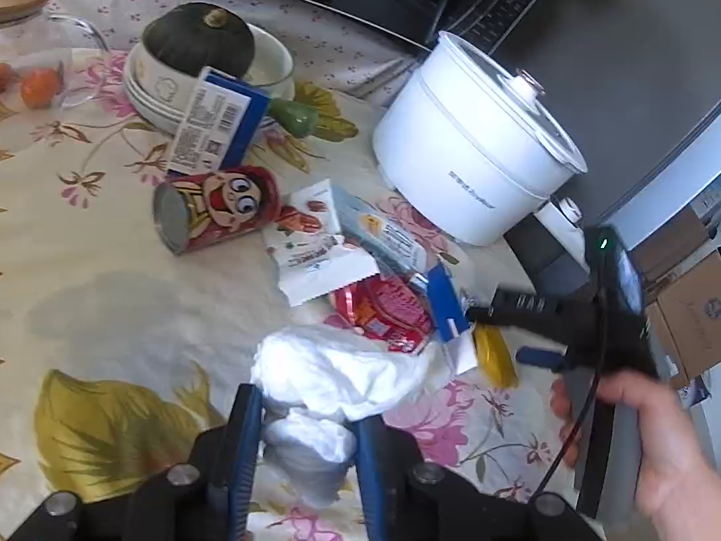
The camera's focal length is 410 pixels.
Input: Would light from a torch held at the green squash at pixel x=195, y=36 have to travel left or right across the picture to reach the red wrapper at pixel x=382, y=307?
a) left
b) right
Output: b
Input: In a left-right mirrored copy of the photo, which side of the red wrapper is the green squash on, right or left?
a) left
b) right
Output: b
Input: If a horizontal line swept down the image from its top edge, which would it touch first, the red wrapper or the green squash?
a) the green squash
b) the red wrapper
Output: a
